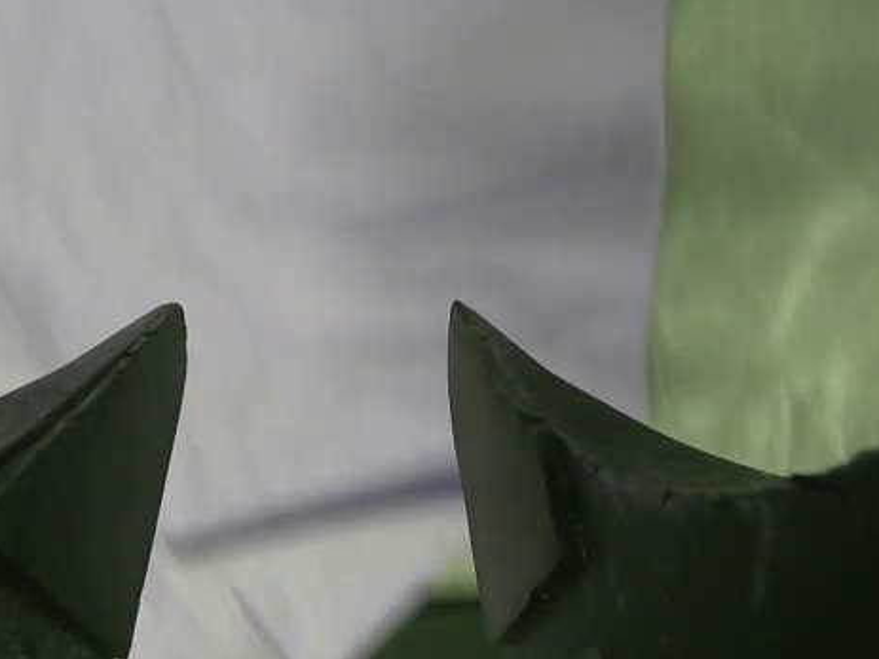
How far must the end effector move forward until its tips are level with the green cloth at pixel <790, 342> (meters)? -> 0.029 m more.
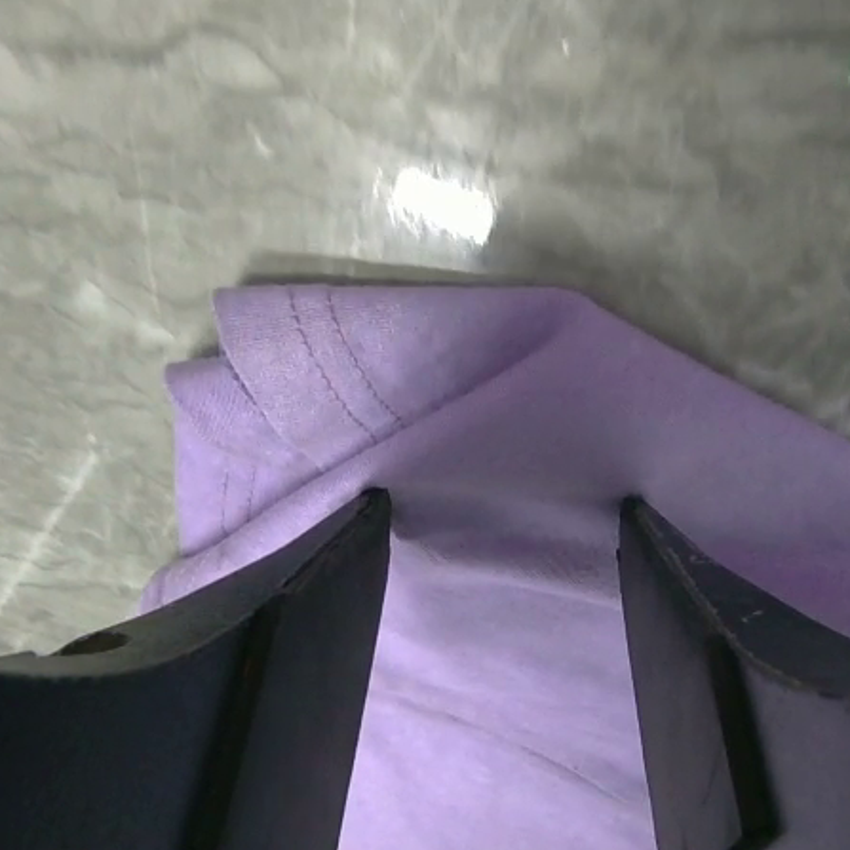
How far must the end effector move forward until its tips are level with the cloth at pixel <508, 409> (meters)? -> 0.010 m more.
